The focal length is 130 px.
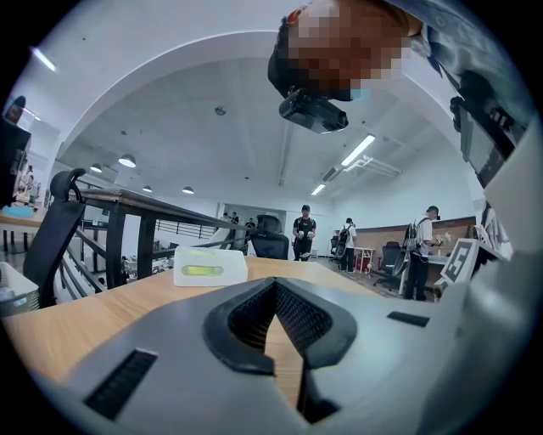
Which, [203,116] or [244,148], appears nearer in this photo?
[203,116]

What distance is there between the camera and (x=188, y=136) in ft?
10.41

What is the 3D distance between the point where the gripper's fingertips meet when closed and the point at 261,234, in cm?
117.4

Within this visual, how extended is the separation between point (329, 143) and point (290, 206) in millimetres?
3219

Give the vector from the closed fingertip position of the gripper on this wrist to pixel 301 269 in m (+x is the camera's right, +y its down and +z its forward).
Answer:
(0.172, 0.264, 0.604)

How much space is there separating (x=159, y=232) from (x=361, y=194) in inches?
389.59

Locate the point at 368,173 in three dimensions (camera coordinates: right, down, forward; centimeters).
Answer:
(311.9, -136.4, 341.3)

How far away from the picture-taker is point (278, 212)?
5868 millimetres

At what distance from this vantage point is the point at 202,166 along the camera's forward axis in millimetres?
5054

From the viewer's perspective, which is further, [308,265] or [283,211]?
[283,211]

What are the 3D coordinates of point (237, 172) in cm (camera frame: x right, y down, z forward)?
(-151.2, -197.1, 554.1)

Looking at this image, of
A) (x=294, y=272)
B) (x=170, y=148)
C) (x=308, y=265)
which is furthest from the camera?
(x=170, y=148)

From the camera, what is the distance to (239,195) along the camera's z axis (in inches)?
224.92

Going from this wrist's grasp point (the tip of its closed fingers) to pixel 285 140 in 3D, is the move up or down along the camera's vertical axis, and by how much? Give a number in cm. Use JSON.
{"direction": "up", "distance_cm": 203.6}

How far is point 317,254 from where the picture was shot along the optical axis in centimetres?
544.9

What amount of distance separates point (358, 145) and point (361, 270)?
3.40 metres

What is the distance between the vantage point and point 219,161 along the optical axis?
457.7 centimetres

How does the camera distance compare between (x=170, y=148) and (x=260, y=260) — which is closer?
(x=260, y=260)

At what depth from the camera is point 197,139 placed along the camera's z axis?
3.36 metres

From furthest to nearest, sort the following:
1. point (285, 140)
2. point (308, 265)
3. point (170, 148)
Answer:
point (170, 148)
point (285, 140)
point (308, 265)

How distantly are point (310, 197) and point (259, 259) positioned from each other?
5.38 metres

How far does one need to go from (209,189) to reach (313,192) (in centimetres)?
473.5

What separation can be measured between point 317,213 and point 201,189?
18.495ft

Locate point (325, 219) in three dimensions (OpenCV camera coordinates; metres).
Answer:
(2.502, 0.156, 5.654)

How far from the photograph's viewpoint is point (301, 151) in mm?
3491

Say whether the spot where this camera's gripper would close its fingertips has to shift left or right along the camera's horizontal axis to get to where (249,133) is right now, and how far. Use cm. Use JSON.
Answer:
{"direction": "left", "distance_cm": 59.8}

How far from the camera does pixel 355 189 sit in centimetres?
437.0
